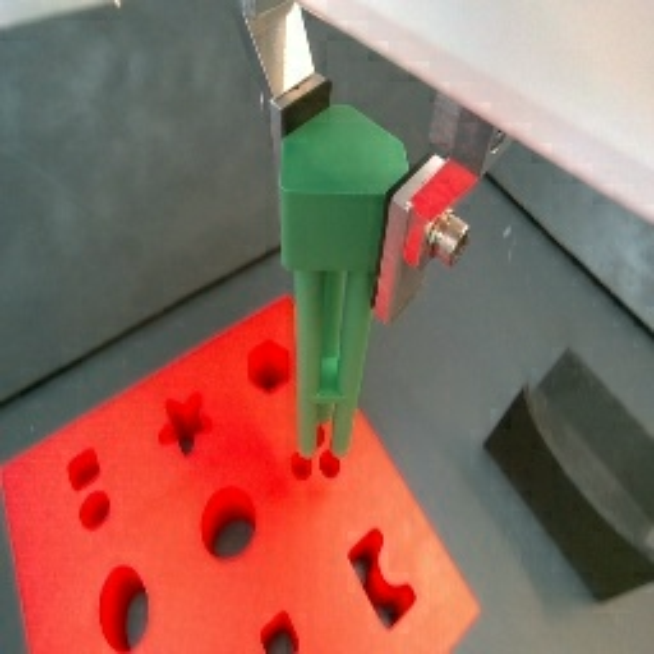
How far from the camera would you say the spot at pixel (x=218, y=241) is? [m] approx. 0.408 metres
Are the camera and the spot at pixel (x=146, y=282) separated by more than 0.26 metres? yes
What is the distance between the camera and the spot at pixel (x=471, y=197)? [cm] approx. 51.7 centimetres
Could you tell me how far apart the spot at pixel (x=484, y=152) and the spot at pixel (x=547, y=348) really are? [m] approx. 0.373 metres
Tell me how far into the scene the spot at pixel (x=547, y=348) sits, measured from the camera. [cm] approx. 41.1 centimetres
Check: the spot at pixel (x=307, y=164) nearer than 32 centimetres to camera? yes
